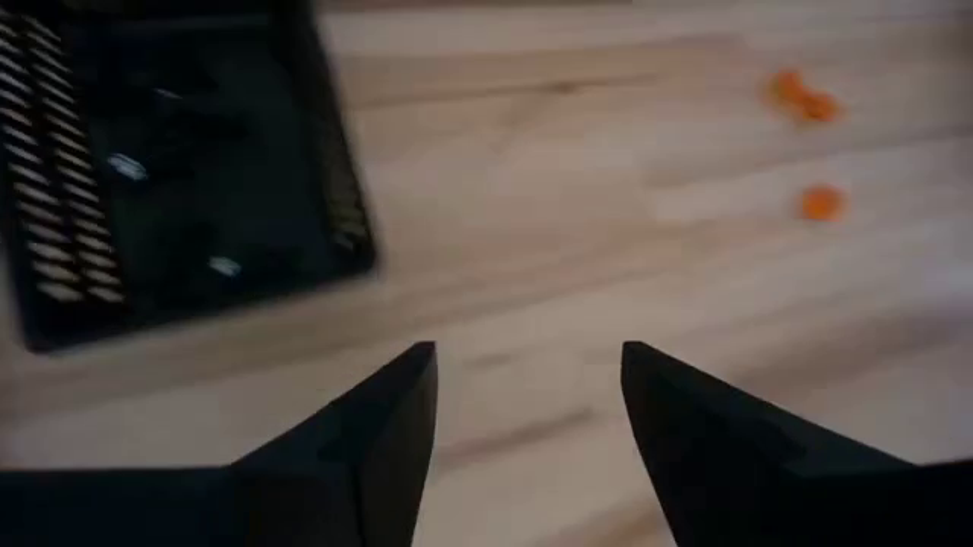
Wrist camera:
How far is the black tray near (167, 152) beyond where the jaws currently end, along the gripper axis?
Around 11.7 centimetres forward.
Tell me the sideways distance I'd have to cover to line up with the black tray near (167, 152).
It comes to 14.8 centimetres to the left.
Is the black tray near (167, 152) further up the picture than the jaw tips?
Yes.
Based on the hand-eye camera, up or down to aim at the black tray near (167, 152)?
Shift up, then it points at the black tray near (167, 152).
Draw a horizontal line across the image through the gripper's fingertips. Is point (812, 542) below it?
Yes.
